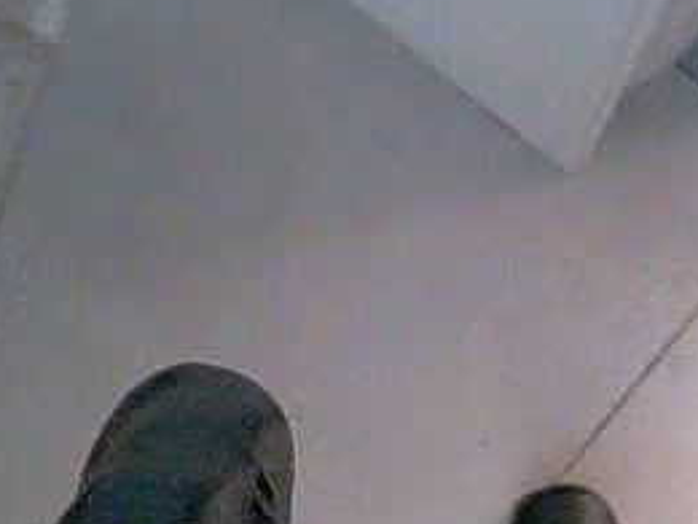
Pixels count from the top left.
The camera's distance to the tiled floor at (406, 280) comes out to 0.63 metres.
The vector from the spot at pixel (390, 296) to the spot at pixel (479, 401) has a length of 0.08 metres.
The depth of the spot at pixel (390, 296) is 0.63 metres.
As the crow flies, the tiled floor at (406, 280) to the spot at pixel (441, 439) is 0.09 metres.
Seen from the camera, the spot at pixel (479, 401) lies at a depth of 0.62 metres.
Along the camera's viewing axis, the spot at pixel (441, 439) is 0.62 metres out.
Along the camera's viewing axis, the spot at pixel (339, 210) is 0.64 metres out.
